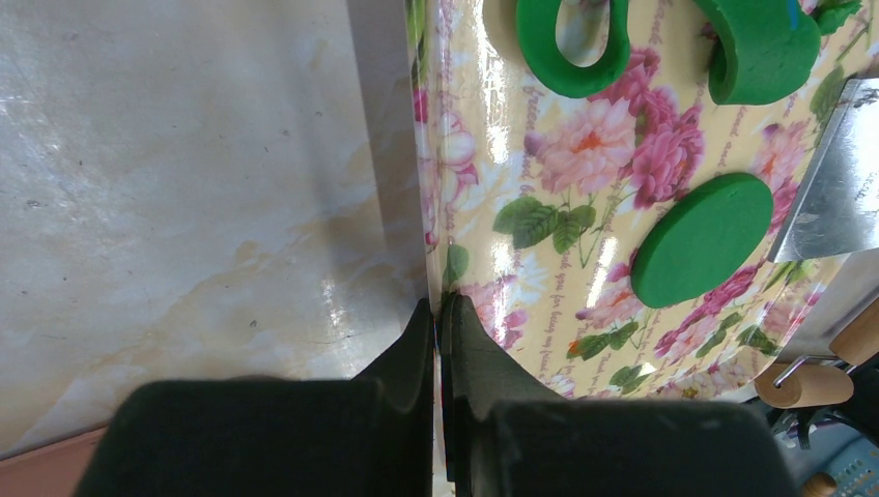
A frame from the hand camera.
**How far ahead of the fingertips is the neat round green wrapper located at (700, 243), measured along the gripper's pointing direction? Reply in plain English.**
Ignoring sideways offset, the neat round green wrapper located at (700, 243) is ahead of the fingertips along the gripper's pointing direction by 3.1 centimetres.

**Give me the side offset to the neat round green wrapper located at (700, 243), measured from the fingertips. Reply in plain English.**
The off-center distance of the neat round green wrapper located at (700, 243) from the gripper centerline is 9.8 centimetres right.

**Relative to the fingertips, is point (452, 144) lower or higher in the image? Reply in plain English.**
Point (452, 144) is higher in the image.

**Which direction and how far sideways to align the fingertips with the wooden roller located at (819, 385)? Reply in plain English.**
Lining my fingers up with the wooden roller located at (819, 385) takes a sideways move of 27.1 centimetres right.

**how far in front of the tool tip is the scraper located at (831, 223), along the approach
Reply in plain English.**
The approach-axis offset between the TCP and the scraper located at (831, 223) is 5.8 centimetres.

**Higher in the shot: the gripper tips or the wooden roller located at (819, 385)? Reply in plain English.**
The gripper tips are higher in the shot.

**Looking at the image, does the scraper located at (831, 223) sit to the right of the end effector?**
Yes.

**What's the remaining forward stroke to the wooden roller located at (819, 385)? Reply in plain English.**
Depth-wise, along the approach, the wooden roller located at (819, 385) lies in front of the fingers by 5.1 centimetres.

